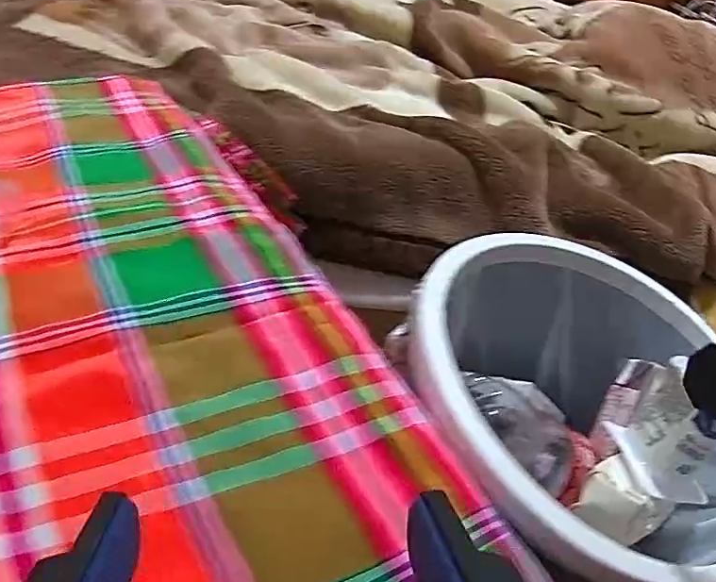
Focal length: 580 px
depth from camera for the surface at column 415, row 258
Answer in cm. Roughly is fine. 54 centimeters.
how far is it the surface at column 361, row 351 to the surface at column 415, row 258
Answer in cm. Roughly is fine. 30 centimeters.
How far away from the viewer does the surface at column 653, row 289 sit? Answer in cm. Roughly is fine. 36 centimeters.
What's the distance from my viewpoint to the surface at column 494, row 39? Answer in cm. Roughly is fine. 96 centimeters.
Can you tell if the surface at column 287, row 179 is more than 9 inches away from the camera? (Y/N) Y.
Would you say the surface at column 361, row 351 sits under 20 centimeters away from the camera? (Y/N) N.
